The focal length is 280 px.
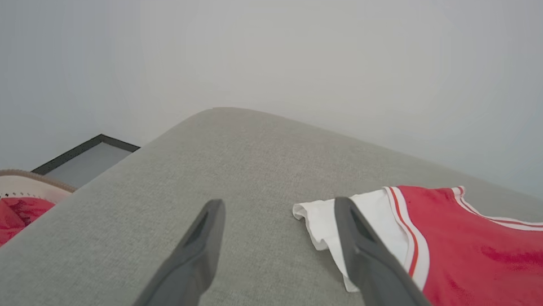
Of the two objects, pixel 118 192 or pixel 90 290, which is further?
pixel 118 192

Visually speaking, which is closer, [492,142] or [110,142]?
[492,142]

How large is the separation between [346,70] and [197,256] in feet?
1.930

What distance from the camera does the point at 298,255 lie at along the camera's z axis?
23.5 centimetres

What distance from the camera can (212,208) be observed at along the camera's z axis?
0.321ft

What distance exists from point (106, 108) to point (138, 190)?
70.6 cm

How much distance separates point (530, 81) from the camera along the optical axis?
0.504 m

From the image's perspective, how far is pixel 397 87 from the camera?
58.4 cm

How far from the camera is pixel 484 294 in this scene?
214mm

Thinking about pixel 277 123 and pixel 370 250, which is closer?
pixel 370 250

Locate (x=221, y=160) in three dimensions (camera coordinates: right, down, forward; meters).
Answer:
(-0.060, 0.010, 0.336)

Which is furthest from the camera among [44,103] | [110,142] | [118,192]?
[110,142]

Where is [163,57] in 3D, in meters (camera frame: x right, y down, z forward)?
(-0.272, -0.240, 0.713)

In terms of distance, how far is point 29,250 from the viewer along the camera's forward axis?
0.229 metres

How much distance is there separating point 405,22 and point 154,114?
2.253 ft

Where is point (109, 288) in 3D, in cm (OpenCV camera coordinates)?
(-12.1, 10.1, 20.5)

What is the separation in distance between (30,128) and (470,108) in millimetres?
1065

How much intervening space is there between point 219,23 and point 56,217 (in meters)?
0.511

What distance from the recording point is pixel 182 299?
0.218 ft

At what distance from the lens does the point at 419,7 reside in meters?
0.497

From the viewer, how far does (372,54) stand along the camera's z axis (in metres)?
0.564

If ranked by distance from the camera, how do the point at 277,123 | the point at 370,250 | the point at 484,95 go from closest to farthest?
1. the point at 370,250
2. the point at 277,123
3. the point at 484,95

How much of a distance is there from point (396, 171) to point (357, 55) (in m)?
0.325
